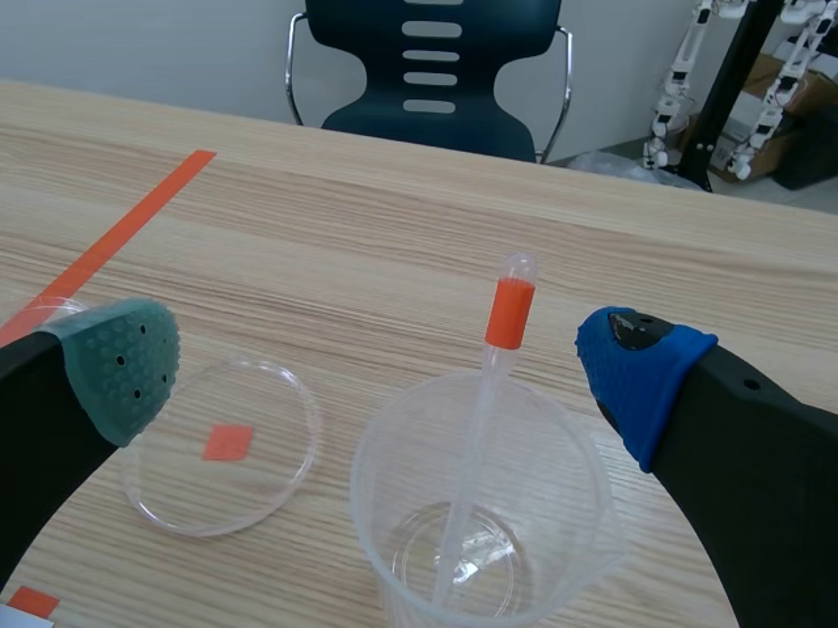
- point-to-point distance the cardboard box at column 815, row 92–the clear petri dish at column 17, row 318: 1903 mm
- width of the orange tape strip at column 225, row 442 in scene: 21 mm
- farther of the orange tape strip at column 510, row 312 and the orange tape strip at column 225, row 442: the orange tape strip at column 225, row 442
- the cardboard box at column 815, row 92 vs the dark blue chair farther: the cardboard box
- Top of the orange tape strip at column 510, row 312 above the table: 131 mm
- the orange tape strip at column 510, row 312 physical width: 11 mm
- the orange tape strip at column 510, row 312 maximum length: 21 mm
